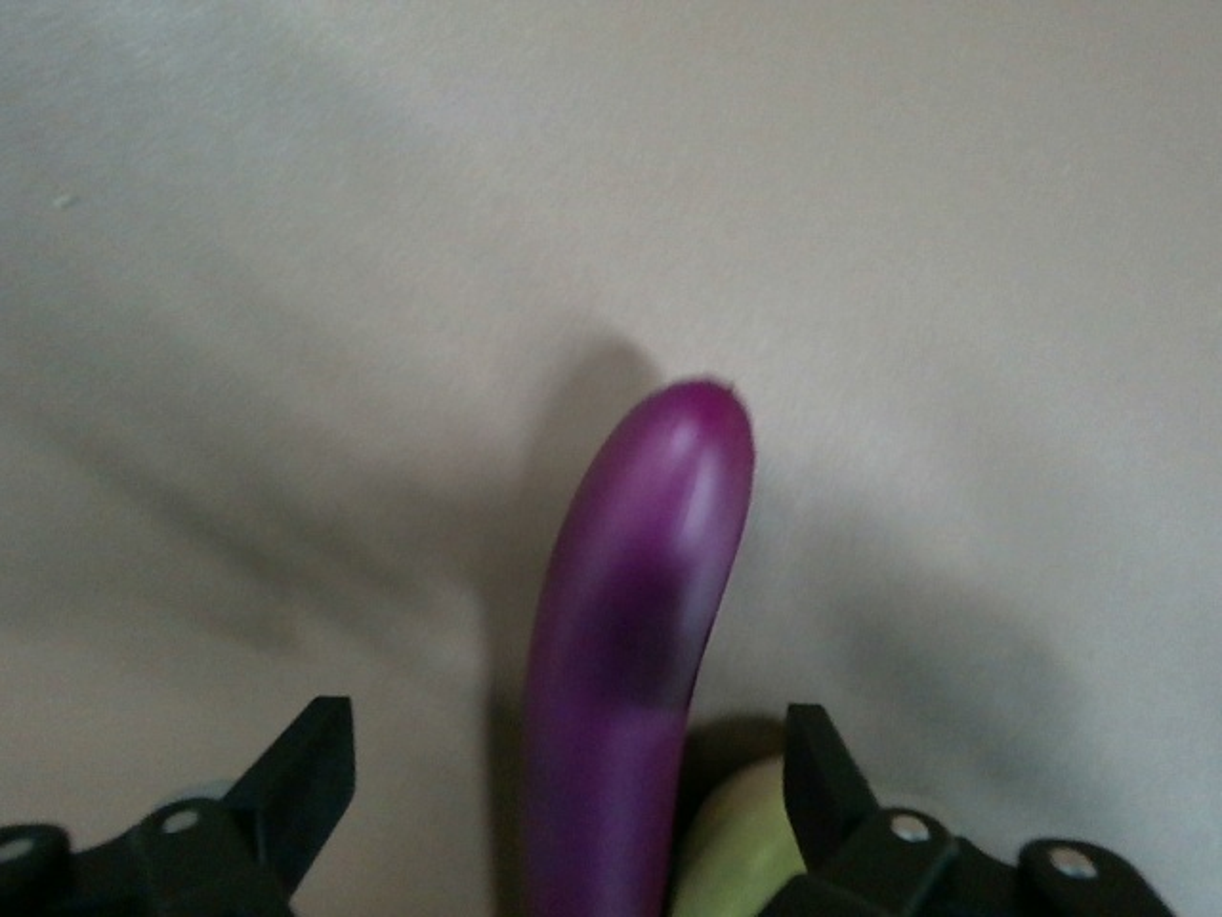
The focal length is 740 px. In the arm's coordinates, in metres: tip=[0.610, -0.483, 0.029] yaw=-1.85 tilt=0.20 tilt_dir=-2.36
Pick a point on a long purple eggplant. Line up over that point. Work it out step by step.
Long purple eggplant: at (646, 545)
Going straight down, the gripper lands at: (570, 746)
Offset right in the image ≈ 0.014 m
Offset up in the image ≈ 0.050 m
Image right, in the arm's axes = (cos(yaw), sin(yaw)) = (cos(-1.85), sin(-1.85)) = (-0.276, -0.961)
Image up, in the arm's axes = (-sin(yaw), cos(yaw)) = (0.961, -0.276)
Move = offset right × image right + offset up × image up = 0.014 × (-0.276, -0.961) + 0.050 × (0.961, -0.276) = (0.044, -0.027) m
Target = tip + move = (0.610, -0.483) + (0.044, -0.027) = (0.654, -0.510) m
Length of the move = √(0.044² + (-0.027)²) = 0.052 m
Lined up before the move (within 0.02 m)? 0.052 ≥ 0.02, so no
